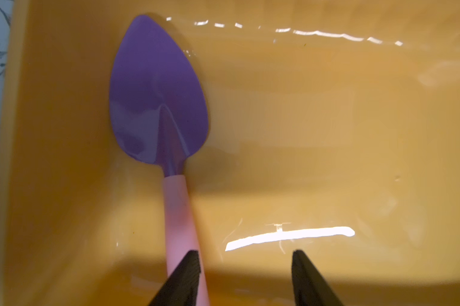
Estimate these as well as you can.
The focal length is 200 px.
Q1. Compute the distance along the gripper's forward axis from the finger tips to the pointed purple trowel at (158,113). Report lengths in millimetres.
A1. 88 mm.

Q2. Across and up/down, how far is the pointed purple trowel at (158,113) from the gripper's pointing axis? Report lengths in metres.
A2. You'd move 0.066 m to the left and 0.037 m up.

